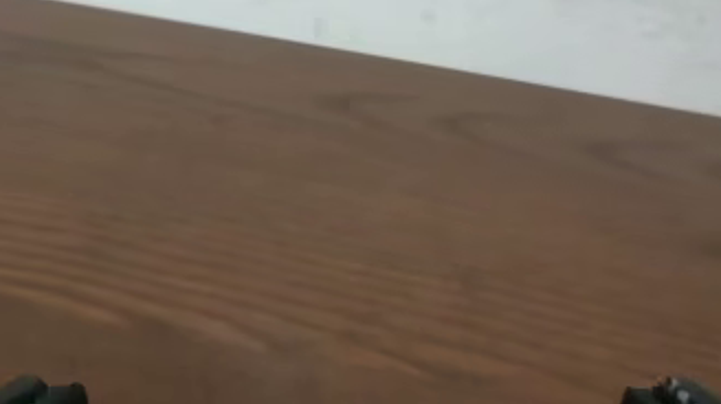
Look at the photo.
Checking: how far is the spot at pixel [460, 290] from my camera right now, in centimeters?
Around 38.0 cm
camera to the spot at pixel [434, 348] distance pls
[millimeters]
Around 343 mm
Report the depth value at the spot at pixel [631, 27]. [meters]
Around 0.584 m
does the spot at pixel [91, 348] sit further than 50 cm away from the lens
No
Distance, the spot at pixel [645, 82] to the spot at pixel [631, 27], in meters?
Around 0.053 m
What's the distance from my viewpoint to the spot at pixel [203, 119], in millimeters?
Around 484 mm
